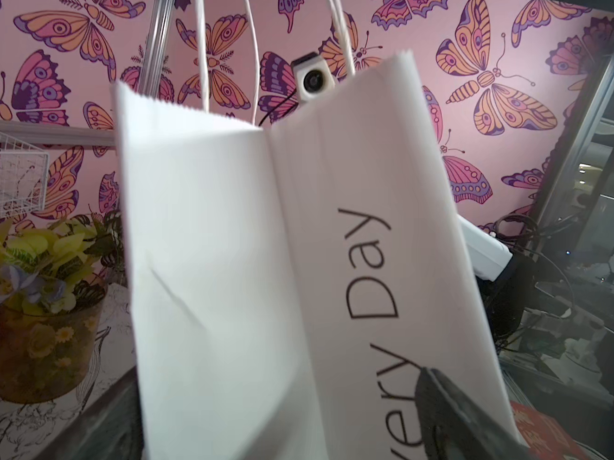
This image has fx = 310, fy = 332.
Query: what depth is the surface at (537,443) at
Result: It's roughly 79.1 cm from the lens.
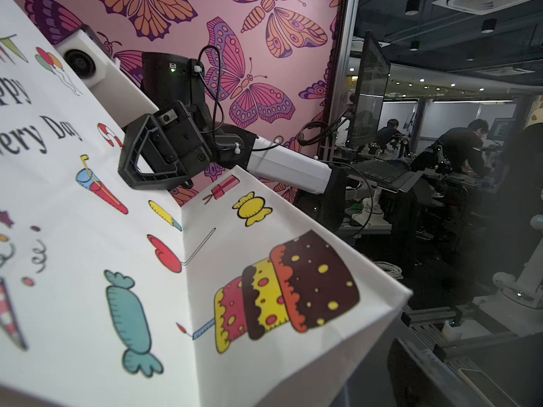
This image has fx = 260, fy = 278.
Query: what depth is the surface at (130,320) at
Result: It's roughly 9.6 cm from the lens.
